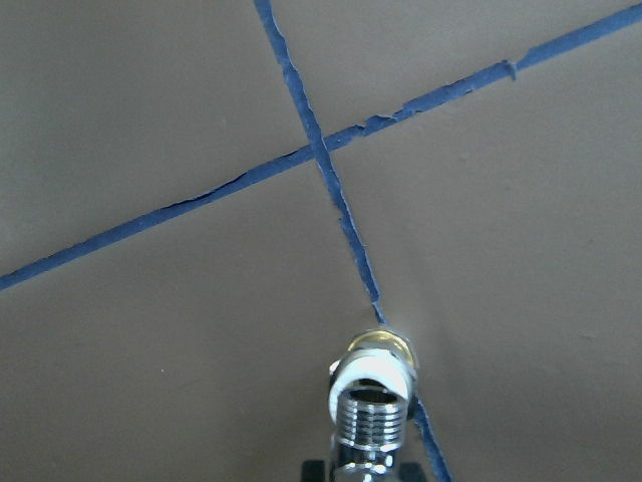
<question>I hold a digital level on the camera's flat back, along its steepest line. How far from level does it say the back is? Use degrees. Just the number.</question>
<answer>11</answer>
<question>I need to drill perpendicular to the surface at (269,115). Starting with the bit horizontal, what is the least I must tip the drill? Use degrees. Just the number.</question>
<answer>90</answer>
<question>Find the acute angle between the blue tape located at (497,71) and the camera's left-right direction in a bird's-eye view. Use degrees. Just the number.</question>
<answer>21</answer>
